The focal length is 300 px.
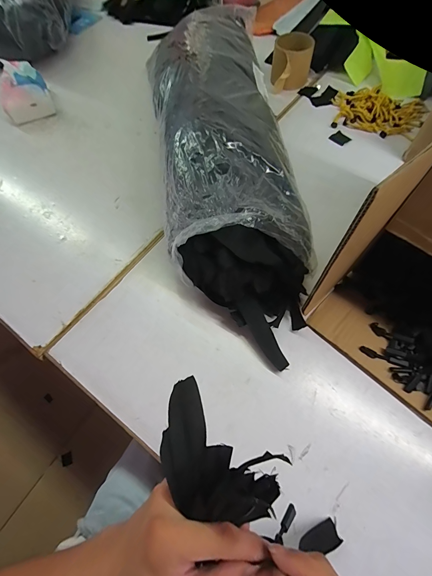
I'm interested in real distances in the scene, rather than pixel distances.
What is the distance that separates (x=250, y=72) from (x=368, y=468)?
2.110 ft

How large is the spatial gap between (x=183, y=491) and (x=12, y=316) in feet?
1.31

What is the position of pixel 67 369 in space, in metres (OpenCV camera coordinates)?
(-0.202, 0.112, 0.404)

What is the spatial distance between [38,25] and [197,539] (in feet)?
3.16

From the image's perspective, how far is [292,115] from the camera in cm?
64.2

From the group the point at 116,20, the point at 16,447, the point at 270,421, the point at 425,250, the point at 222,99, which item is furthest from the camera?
the point at 16,447

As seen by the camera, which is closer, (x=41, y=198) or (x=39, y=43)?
(x=41, y=198)

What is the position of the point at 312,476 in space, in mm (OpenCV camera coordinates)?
(112, 219, 344)

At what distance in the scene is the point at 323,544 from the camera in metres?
0.30

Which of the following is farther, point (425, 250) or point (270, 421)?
point (270, 421)

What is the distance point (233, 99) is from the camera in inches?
17.05

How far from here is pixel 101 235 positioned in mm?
517

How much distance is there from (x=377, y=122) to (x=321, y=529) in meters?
0.70

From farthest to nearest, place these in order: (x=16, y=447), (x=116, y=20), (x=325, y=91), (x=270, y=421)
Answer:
1. (x=16, y=447)
2. (x=116, y=20)
3. (x=325, y=91)
4. (x=270, y=421)

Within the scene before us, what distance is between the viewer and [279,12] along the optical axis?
2.733 feet

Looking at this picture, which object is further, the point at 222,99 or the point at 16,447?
the point at 16,447

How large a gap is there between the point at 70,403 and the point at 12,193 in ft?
2.79

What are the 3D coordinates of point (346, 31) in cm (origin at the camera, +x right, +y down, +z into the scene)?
(30.9, -60.8, 70.1)

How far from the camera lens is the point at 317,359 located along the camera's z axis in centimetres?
40.7

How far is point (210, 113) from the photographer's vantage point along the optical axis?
40.1cm

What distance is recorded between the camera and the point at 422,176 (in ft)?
0.95

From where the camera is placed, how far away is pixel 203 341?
1.379 ft

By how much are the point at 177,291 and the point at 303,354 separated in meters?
0.20
